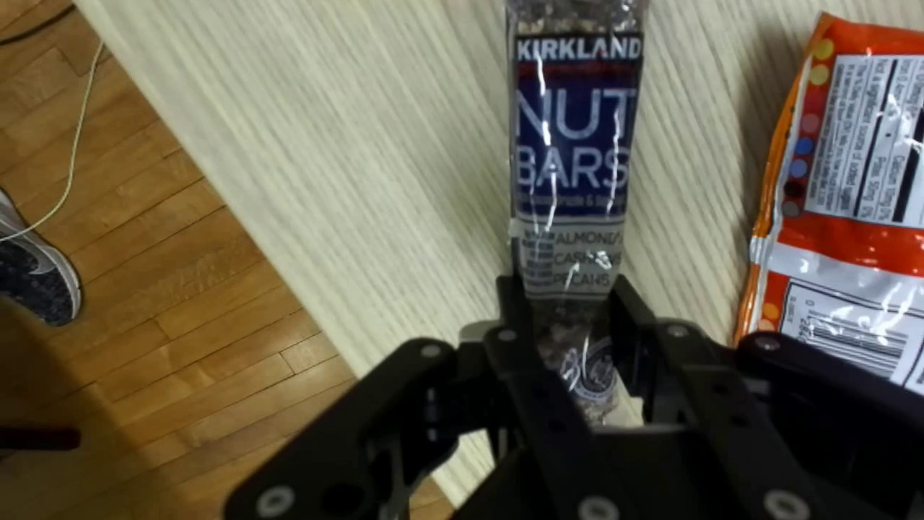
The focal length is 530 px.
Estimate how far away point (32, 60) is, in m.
0.87
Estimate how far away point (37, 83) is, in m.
0.89
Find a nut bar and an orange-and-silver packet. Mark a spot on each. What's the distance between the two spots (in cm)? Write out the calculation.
Nut bar: pixel (573, 158), depth ≈ 14.0 cm
Orange-and-silver packet: pixel (852, 203), depth ≈ 15.1 cm
Gap in the image plane ≈ 8.3 cm
Depth gap = 15.1 - 14.0 = 1.1 cm
Total distance = √(gap in the image plane² + depth gap²) = √(8.3² + 1.1²) = 8.4 cm
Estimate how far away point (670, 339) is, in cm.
12.5
